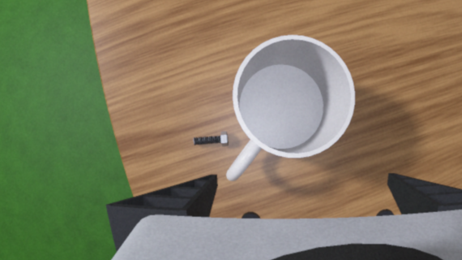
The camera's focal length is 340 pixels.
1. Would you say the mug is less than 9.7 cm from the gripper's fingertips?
Nope.
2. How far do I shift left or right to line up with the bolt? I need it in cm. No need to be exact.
left 7
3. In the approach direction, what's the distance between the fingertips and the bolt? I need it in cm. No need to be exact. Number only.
18
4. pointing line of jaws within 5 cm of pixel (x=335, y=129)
Yep.
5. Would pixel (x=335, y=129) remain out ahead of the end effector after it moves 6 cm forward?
Yep.
